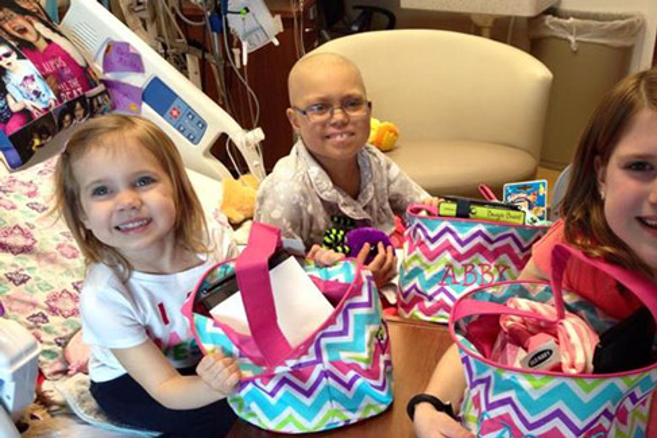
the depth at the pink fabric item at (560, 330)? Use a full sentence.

The estimated depth of the pink fabric item at (560, 330) from the camera is 1.05 m.

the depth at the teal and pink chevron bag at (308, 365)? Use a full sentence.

The estimated depth of the teal and pink chevron bag at (308, 365) from the camera is 1.09 m.

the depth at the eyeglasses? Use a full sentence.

The estimated depth of the eyeglasses from the camera is 1.55 m.

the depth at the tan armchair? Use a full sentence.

The estimated depth of the tan armchair from the camera is 2.23 m.

